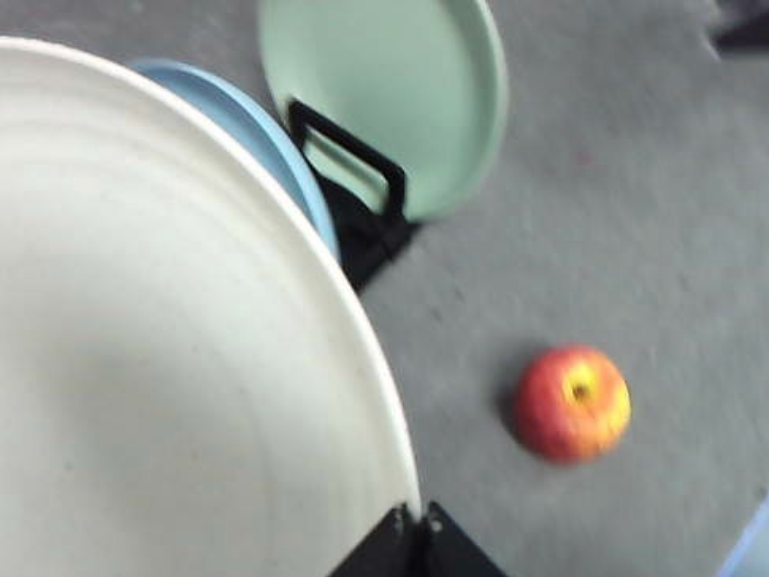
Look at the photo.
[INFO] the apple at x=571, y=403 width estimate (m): 0.07
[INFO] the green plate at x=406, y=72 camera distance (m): 0.50
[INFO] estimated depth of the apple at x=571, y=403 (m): 0.45
